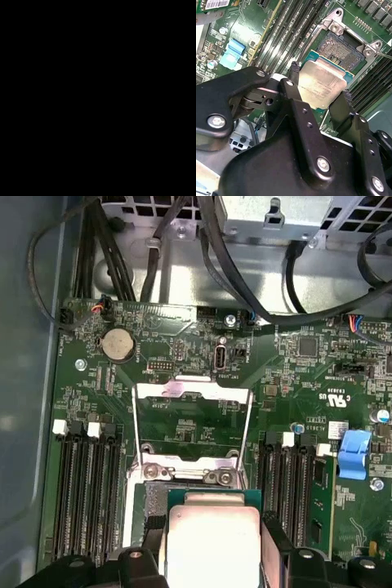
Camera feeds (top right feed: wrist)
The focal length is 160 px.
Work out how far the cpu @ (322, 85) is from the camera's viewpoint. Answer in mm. Approximately 143 millimetres
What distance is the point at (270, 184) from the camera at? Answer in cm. Approximately 5.3 centimetres
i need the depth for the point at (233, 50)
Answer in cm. Approximately 18.9 centimetres
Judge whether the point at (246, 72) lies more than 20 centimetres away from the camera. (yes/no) No
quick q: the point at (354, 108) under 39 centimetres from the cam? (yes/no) Yes
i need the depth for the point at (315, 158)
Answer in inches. Approximately 2.4 inches
